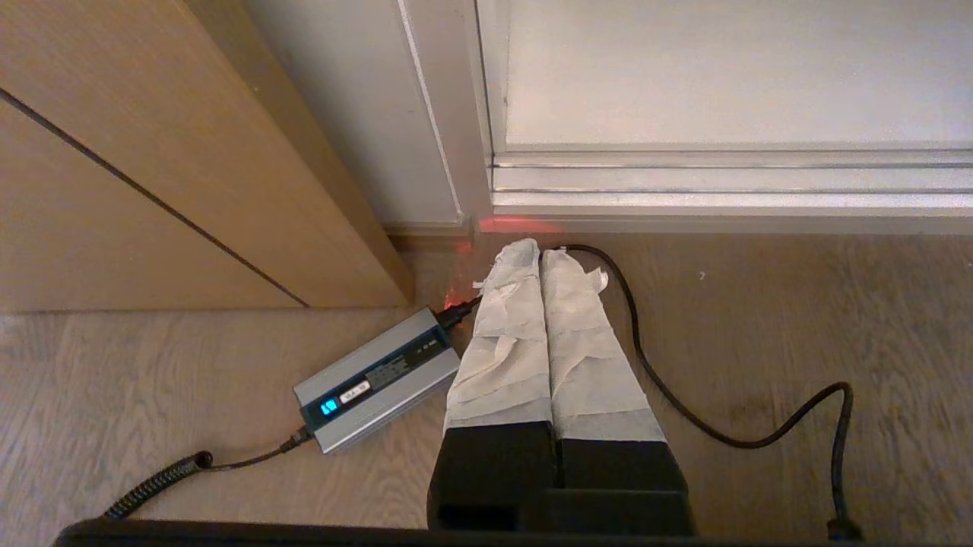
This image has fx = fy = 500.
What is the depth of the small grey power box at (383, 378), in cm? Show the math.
Actual size ≈ 22.1 cm
Edge pixels: (306, 426), (448, 339)
Apparent size = √((448 - 306)² + (426 - 339)²) = 167 px
Distance = focal length × actual size / apparent size = 500 × 22.1 / 167 = 66.2 cm
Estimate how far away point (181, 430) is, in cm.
72.6
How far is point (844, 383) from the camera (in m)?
0.680
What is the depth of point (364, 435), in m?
0.678
